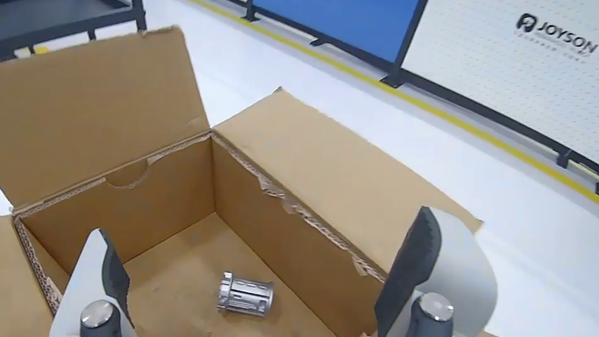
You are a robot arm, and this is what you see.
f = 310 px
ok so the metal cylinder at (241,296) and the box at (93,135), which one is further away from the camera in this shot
That would be the metal cylinder.
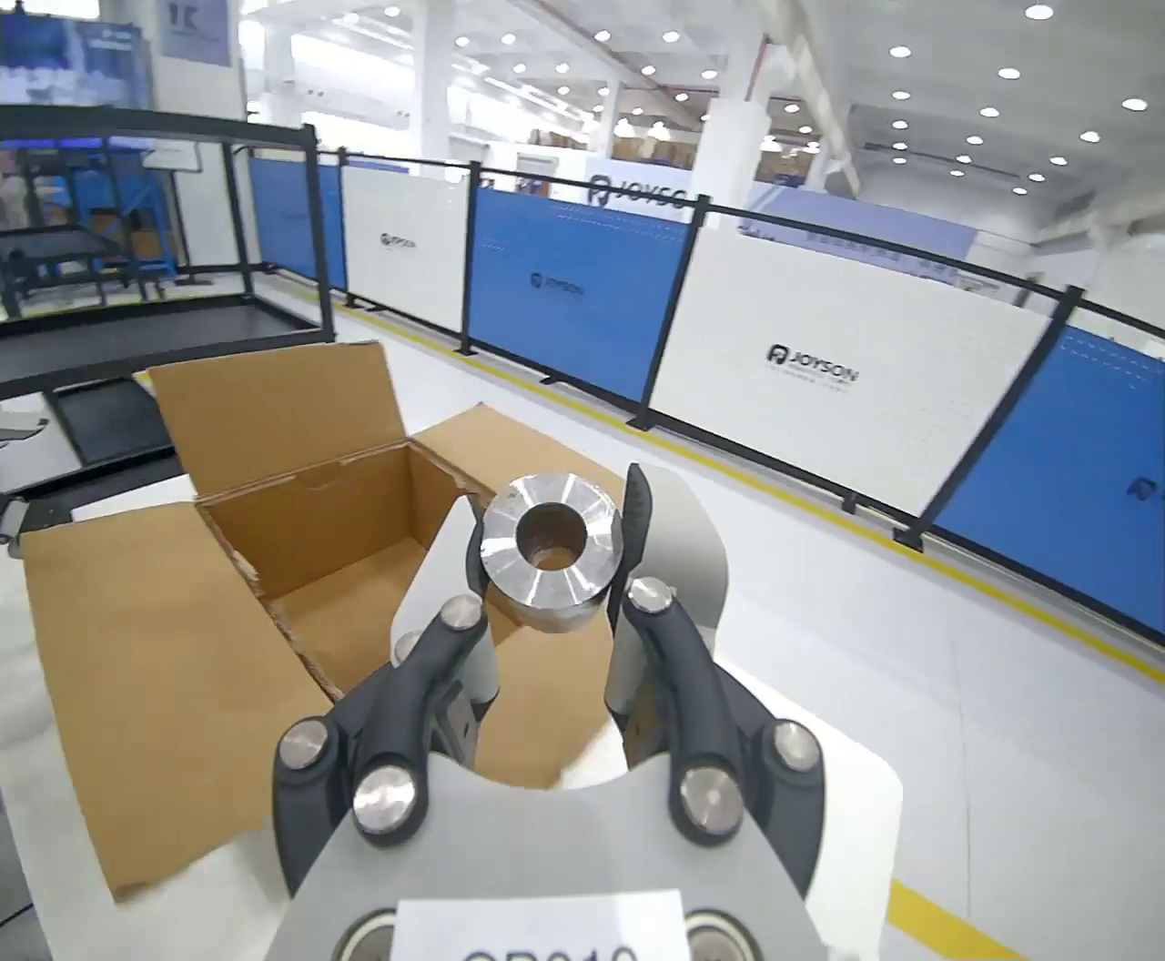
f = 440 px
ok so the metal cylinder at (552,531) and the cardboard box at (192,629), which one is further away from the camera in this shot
That would be the cardboard box.
